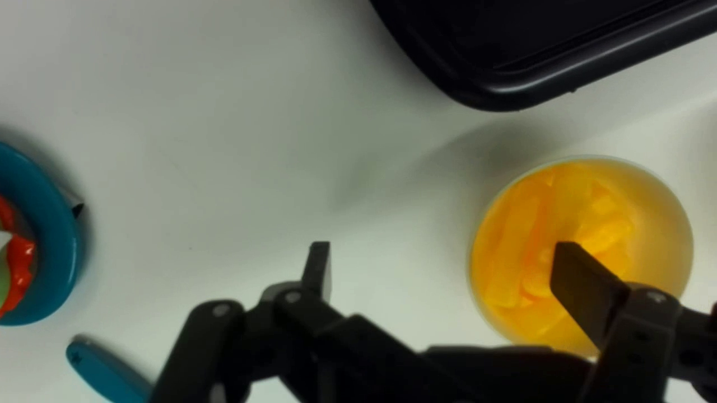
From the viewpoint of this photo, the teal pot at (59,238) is 20 cm away.
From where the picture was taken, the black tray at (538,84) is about 15 cm away.
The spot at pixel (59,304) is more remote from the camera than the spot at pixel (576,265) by 7 cm.
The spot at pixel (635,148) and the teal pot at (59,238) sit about 27 cm from each other.
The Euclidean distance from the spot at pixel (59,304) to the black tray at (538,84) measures 24 cm.
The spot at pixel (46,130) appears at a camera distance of 20 cm.
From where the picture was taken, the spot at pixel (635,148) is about 18 cm away.
